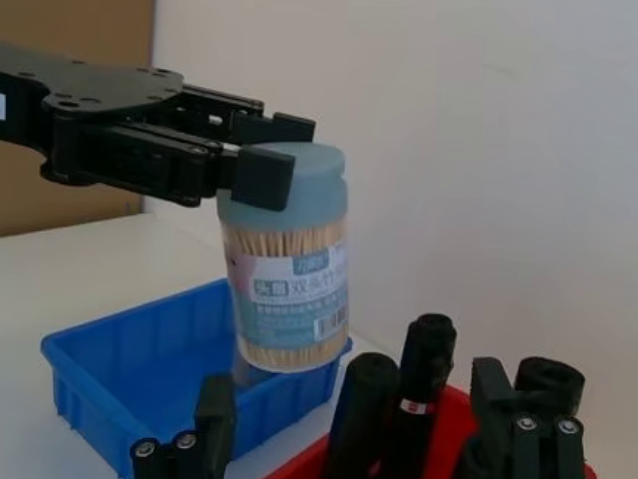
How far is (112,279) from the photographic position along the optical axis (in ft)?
2.506

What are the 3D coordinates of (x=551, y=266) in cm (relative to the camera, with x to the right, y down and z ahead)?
(22.3, 2.5, 54.9)

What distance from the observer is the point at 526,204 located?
55.4 cm

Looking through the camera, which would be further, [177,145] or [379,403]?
[379,403]

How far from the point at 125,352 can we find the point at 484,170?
39.7 cm

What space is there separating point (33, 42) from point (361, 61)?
45.6 cm

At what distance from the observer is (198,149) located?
0.180m

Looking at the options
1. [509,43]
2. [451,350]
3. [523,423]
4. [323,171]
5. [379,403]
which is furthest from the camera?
[509,43]

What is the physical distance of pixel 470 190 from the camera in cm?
59.1

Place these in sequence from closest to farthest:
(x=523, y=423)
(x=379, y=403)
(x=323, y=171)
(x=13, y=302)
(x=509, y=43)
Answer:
1. (x=523, y=423)
2. (x=323, y=171)
3. (x=379, y=403)
4. (x=509, y=43)
5. (x=13, y=302)

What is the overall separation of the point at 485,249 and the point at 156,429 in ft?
1.180

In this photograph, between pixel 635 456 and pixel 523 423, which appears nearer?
pixel 523 423

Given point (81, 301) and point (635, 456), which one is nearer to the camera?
point (635, 456)

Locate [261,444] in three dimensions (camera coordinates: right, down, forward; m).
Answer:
(-0.051, 0.184, 0.537)

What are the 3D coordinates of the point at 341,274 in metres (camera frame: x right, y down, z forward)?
(0.009, 0.013, 0.227)

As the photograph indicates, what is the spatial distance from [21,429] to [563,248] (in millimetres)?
511

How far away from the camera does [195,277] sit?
801mm

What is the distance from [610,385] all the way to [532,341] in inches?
3.13

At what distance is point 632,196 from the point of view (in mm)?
488

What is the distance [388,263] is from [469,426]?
21.4 centimetres

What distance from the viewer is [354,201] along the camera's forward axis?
69.5cm

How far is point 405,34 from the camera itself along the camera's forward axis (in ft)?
1.980

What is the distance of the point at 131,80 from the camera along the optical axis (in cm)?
22.4
